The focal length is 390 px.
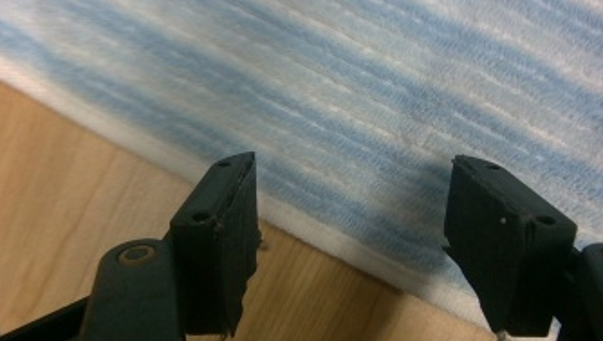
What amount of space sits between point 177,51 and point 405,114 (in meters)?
0.07

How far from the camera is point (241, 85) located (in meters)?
0.12

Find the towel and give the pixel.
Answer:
(405, 73)

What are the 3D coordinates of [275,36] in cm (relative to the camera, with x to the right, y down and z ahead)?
(-0.8, -3.9, 11.6)

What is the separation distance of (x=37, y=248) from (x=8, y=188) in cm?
2.1

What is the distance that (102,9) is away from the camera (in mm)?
121

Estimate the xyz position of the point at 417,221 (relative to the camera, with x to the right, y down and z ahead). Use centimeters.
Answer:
(3.5, 1.5, 11.6)

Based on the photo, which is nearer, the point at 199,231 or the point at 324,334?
the point at 199,231

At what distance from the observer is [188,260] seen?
0.232ft

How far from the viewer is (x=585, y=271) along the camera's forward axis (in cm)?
6.3

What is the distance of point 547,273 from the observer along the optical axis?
68 millimetres

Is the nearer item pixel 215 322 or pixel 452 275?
pixel 215 322

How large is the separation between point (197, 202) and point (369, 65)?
6.6cm

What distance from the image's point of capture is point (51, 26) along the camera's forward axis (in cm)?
12.3

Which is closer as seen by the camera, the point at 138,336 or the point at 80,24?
the point at 138,336

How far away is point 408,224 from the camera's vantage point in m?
0.12

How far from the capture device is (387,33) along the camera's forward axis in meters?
0.11

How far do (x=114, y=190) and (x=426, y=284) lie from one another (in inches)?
4.00
